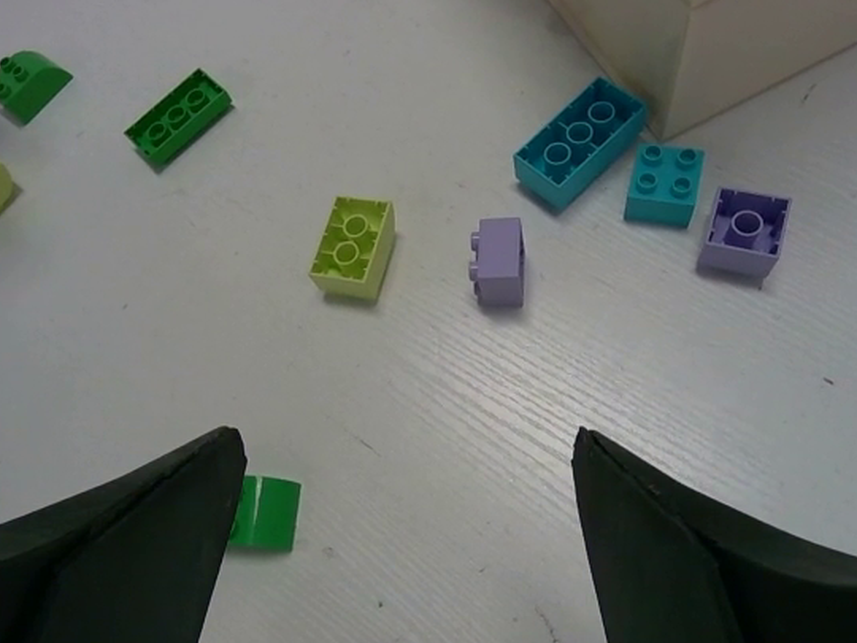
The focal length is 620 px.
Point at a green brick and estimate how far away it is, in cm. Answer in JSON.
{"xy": [269, 512], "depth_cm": 28.6}
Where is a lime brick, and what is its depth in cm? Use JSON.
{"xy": [353, 245], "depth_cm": 31.5}
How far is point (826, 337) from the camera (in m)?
0.276
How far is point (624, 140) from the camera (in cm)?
31.5
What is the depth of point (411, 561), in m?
0.280
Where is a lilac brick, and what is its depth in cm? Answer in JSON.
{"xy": [499, 261], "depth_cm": 28.5}
